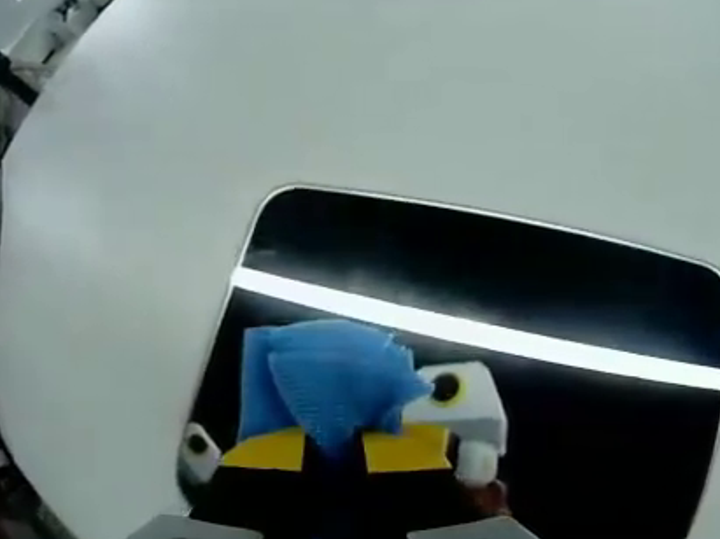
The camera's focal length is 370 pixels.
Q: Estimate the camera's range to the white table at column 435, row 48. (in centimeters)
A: Around 18.7 cm.
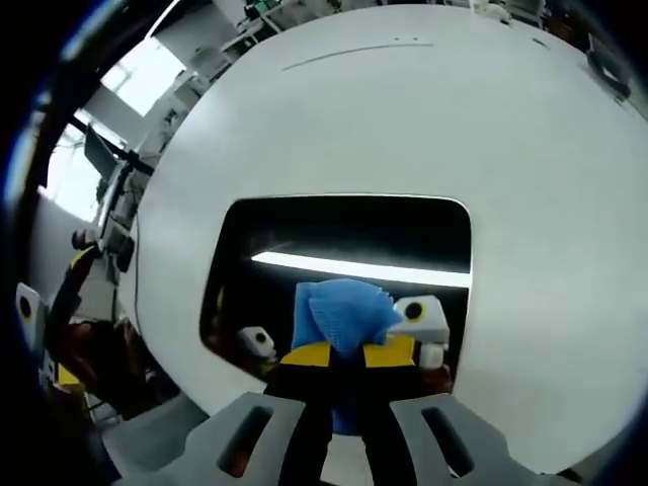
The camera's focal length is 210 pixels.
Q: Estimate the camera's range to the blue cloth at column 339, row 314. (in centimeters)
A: Around 10.5 cm.
